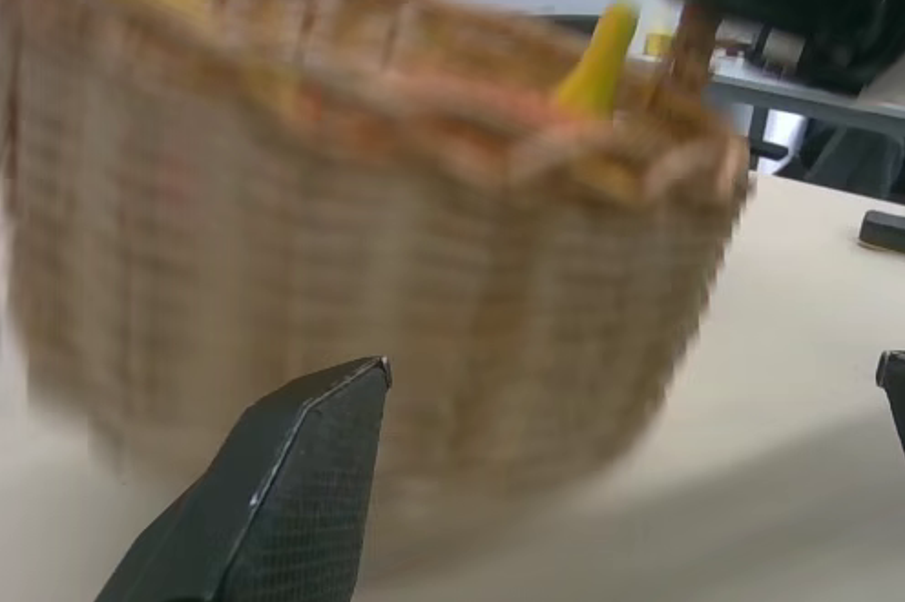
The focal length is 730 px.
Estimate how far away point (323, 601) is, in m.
0.074
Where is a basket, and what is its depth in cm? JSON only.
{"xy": [508, 270], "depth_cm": 15.2}
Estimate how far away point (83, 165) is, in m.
0.144
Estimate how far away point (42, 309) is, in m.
0.162
